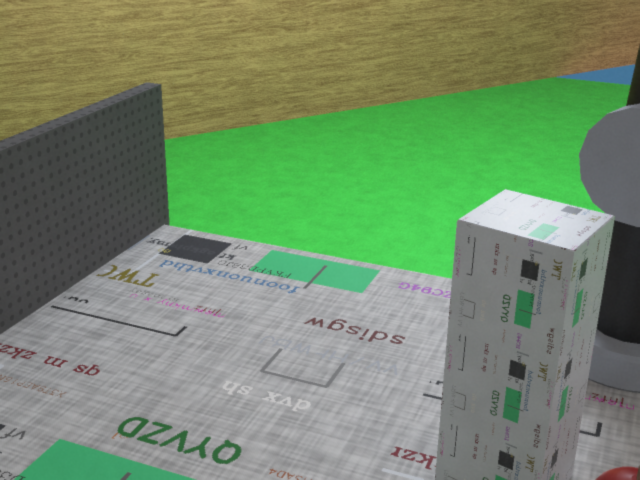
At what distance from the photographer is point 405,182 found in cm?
327.5

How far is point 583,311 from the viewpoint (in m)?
0.563

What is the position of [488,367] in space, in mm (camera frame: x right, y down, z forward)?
(111, 84, 579)

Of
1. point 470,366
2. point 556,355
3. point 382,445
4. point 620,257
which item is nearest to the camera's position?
point 556,355

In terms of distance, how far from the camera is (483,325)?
1.871 feet

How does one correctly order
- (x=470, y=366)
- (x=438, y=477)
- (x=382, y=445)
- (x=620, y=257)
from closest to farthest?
(x=470, y=366) → (x=438, y=477) → (x=382, y=445) → (x=620, y=257)

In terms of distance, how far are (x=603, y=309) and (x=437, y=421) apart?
0.607 ft

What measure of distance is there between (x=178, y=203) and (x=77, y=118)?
218.2 cm

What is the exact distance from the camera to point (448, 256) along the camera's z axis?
268.5cm

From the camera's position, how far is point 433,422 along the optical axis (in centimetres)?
71.0

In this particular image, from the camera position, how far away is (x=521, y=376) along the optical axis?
0.565 metres

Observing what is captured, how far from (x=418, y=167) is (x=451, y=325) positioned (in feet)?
9.452

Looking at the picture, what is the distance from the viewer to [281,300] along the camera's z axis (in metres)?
0.896

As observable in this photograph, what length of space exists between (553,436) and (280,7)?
3.408 m

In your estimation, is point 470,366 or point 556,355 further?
point 470,366

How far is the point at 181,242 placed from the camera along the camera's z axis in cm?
102.4

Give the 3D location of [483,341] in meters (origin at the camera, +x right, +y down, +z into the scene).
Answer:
(0.107, 0.066, 0.574)

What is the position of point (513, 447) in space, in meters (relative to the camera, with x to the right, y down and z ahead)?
(0.129, 0.139, 0.588)

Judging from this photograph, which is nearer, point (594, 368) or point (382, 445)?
point (382, 445)

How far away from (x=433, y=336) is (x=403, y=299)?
0.077 m

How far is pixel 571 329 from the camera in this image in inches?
21.71

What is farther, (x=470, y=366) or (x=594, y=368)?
(x=594, y=368)

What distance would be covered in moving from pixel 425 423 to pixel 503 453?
0.120m
